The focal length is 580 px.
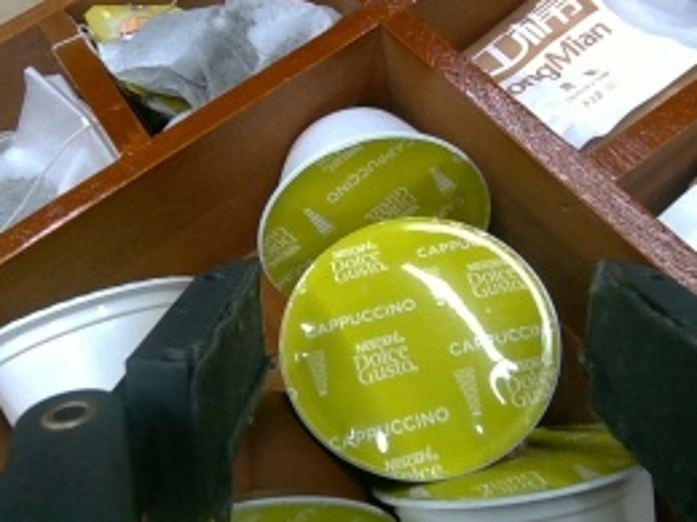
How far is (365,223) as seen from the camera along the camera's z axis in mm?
129

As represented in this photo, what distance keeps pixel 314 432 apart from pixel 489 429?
30 mm

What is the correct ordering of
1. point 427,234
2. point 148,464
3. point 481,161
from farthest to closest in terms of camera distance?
point 481,161 → point 427,234 → point 148,464

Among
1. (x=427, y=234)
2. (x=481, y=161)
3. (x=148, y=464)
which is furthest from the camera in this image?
(x=481, y=161)

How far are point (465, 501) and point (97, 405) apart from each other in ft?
0.175

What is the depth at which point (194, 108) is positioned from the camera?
0.466ft

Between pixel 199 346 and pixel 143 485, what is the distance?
16 mm

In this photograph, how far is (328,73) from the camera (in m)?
0.132

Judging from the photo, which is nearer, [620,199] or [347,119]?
[620,199]

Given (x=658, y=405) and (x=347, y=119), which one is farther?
(x=347, y=119)

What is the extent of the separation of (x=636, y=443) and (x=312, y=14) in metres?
0.121

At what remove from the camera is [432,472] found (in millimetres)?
97

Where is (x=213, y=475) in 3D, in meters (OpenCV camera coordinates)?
(-0.016, 0.025, 0.069)

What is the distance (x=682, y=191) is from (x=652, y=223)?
2.6 cm

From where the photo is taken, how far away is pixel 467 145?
12.8 centimetres

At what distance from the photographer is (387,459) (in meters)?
0.099

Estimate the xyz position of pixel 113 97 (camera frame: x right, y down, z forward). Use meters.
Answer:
(-0.053, -0.038, 0.135)

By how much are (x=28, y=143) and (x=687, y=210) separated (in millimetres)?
155

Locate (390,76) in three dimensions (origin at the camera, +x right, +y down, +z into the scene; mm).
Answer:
(10, -45, 140)

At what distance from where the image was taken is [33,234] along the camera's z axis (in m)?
0.122

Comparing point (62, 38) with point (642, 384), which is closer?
point (642, 384)

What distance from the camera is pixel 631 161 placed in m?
0.106

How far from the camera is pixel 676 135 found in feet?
0.351
